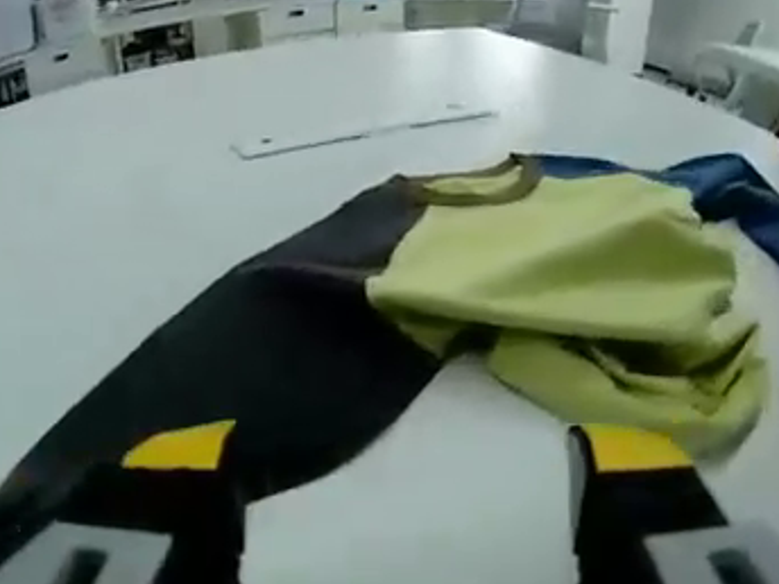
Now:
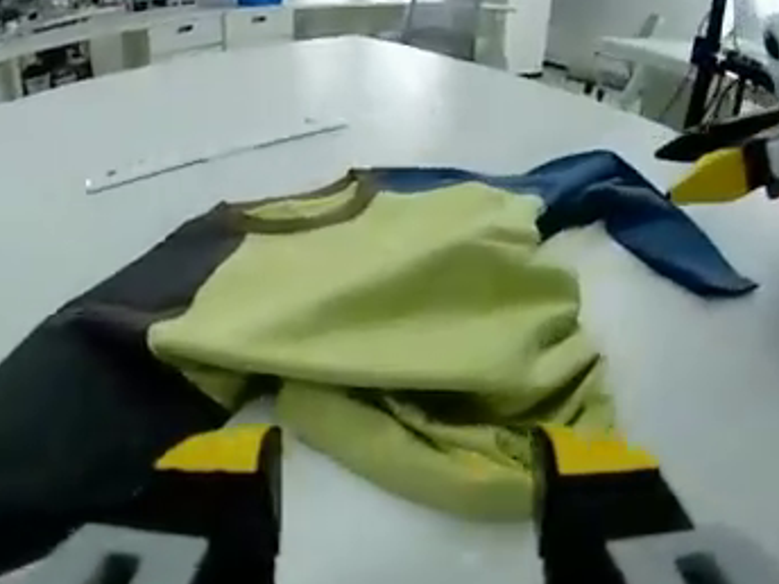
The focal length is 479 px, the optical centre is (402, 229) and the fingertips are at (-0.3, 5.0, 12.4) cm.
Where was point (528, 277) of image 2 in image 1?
[700, 253]
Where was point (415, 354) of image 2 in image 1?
[611, 311]
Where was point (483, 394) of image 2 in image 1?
[672, 345]
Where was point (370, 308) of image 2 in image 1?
[564, 272]
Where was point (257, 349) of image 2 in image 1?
[474, 303]
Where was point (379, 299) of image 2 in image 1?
[571, 264]
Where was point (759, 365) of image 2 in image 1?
out of view
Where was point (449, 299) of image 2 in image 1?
[634, 267]
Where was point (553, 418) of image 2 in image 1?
[717, 378]
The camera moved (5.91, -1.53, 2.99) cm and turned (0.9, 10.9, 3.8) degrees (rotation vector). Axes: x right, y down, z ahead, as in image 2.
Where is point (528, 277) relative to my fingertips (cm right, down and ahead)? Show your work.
Match in image 1: (700, 253)
Lens distortion: too large to triangulate
Depth ≈ 22.6 cm
Right of the camera ≈ 6.1 cm
Down from the camera ≈ 2.3 cm
From the fingertips = (right, down, depth) − fingertips = (6.1, 2.3, 22.6) − (-0.3, 5.0, 12.4) = (6.4, -2.7, 10.2) cm
Between the fingers? no
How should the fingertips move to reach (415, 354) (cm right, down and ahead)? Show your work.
Match in image 1: (611, 311)
Lens distortion: too large to triangulate
Depth ≈ 19.1 cm
Right of the camera = (x − centre x) × depth / focal length = (415 − 402) × 19.1 / 479 = 0.5 cm
Down from the camera = (y − centre y) × depth / focal length = (354 − 229) × 19.1 / 479 = 5.0 cm
From the fingertips = (right, down, depth) − fingertips = (0.5, 5.0, 19.1) − (-0.3, 5.0, 12.4) = (0.8, 0.0, 6.7) cm
Between the fingers? no
